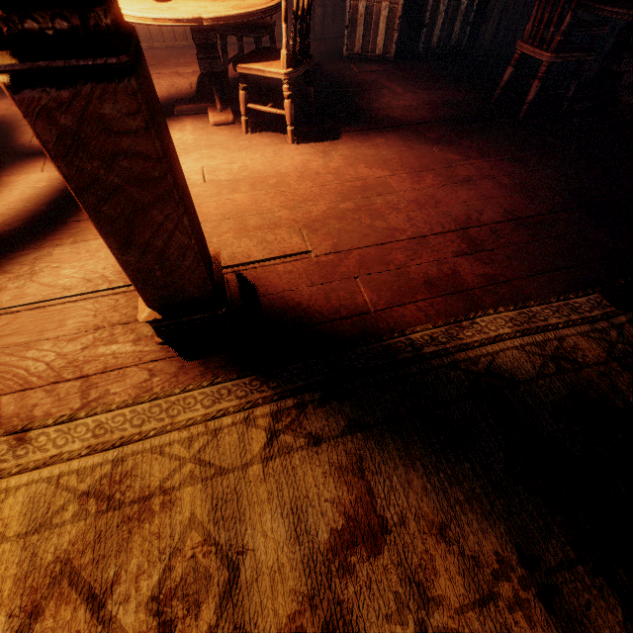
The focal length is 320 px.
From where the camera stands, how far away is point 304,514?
1088mm

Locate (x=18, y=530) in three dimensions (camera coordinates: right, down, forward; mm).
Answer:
(-997, 716, 1059)

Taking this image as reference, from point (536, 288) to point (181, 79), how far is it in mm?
4273

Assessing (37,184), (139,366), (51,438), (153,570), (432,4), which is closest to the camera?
(153,570)

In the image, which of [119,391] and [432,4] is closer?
[119,391]

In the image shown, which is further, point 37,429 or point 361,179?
point 361,179

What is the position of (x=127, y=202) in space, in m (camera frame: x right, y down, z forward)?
(-0.60, -0.36, 1.00)

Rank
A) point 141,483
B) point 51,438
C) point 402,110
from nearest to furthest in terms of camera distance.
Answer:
1. point 141,483
2. point 51,438
3. point 402,110

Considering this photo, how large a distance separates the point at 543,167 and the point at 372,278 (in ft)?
6.57

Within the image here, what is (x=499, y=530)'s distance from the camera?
3.51 feet

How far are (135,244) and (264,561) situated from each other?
3.77 feet

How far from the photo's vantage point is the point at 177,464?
1.18 meters

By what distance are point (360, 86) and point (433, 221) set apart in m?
2.51

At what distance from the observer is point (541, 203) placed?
2.29m

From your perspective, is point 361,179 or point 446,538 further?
point 361,179

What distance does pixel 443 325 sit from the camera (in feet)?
5.24

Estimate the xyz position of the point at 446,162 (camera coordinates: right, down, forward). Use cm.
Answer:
(108, -128, 262)

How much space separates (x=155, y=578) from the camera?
3.25 feet

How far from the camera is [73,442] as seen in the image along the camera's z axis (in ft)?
4.03

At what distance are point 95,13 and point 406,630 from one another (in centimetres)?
176

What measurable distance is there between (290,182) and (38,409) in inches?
79.7

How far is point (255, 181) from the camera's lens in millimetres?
2408

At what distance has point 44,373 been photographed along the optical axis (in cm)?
143
